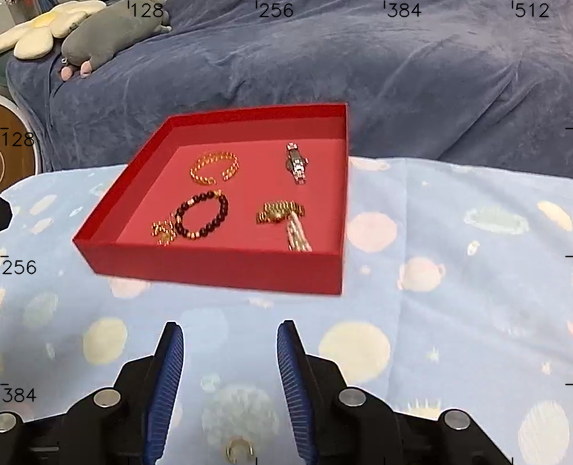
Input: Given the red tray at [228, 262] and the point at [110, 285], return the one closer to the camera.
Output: Comparing the red tray at [228, 262] with the point at [110, 285], the nearer to the camera is the red tray at [228, 262].
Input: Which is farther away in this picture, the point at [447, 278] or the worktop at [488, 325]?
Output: Of the point at [447, 278] and the worktop at [488, 325], the one with the larger depth is the point at [447, 278].
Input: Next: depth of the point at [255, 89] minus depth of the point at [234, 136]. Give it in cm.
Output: Taking the point at [234, 136] as the reference, the point at [255, 89] is farther away by 35.3cm.
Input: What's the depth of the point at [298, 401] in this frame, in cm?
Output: The point at [298, 401] has a depth from the camera of 8.8cm.
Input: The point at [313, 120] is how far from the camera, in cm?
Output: By my estimate, the point at [313, 120] is 42.3cm from the camera.
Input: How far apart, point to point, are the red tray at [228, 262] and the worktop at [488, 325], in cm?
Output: Taking depth into account, the red tray at [228, 262] and the worktop at [488, 325] are 20.4cm apart.
